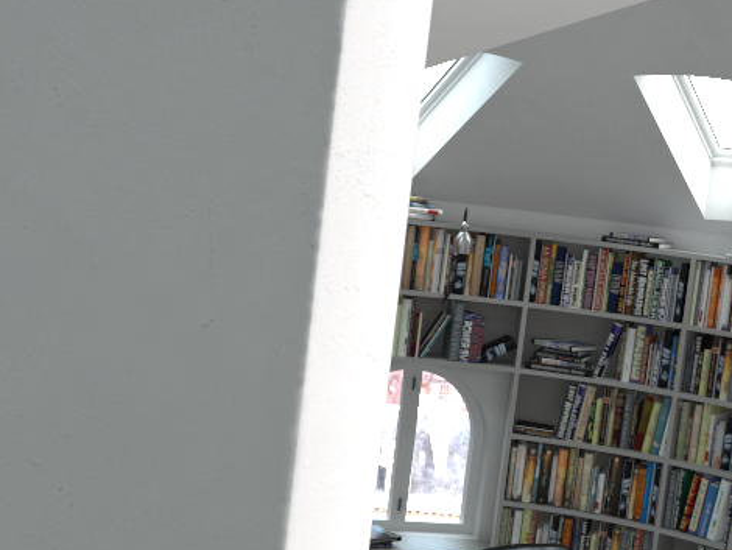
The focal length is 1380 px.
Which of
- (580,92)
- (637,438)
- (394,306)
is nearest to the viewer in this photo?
(394,306)

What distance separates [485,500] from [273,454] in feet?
19.9

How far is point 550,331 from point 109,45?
6186 millimetres

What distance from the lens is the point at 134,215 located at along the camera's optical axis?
2162 millimetres

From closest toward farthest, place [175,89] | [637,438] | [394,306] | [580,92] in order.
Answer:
[175,89], [394,306], [580,92], [637,438]

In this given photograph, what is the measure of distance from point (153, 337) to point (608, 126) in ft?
17.5

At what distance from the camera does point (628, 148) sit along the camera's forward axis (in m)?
7.34

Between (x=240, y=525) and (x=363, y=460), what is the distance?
0.24 metres

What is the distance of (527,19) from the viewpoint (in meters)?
3.84

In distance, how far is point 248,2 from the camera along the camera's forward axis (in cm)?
220

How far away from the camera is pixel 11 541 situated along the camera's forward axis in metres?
2.14

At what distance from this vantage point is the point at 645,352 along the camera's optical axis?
7.71m

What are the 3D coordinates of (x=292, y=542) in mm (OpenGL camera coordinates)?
(-125, -455, -2351)

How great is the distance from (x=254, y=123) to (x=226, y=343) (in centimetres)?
36

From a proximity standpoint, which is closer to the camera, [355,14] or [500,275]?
[355,14]

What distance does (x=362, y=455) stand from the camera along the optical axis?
2392 mm

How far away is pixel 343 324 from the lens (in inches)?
92.3

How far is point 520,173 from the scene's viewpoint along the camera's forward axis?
774 cm

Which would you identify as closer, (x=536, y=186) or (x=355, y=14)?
(x=355, y=14)

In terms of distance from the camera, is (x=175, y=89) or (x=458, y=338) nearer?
(x=175, y=89)

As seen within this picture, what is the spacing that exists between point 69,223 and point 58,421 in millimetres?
304

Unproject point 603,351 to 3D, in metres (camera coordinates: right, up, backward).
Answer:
(1.35, -0.43, -7.74)

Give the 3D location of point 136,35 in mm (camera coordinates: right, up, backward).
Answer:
(-347, 363, -2130)
